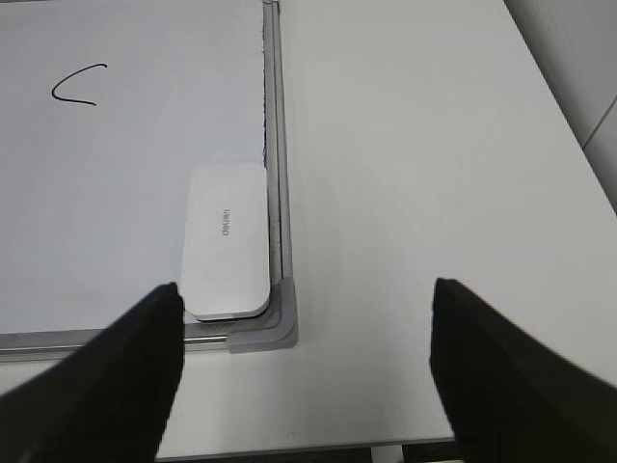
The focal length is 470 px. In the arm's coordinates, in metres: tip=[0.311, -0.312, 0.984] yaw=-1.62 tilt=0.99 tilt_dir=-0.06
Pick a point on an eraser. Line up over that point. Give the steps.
Eraser: pixel (226, 240)
Going straight down, the gripper lands at: (297, 433)
Gap right in the picture ≈ -0.052 m
Gap up in the picture ≈ 0.130 m
Picture right, in the arm's axes = (cos(yaw), sin(yaw)) = (cos(-1.62), sin(-1.62)) = (-0.049, -0.999)
Picture up, in the arm's axes = (-sin(yaw), cos(yaw)) = (0.999, -0.049)
Move = gap right × picture right + gap up × picture up = -0.052 × (-0.049, -0.999) + 0.130 × (0.999, -0.049) = (0.132, 0.046) m
Target = tip + move = (0.311, -0.312) + (0.132, 0.046) = (0.443, -0.266) m
Length of the move = √(0.132² + 0.046²) = 0.140 m
Lined up before the move (within 0.02 m)? 0.140 ≥ 0.02, so no
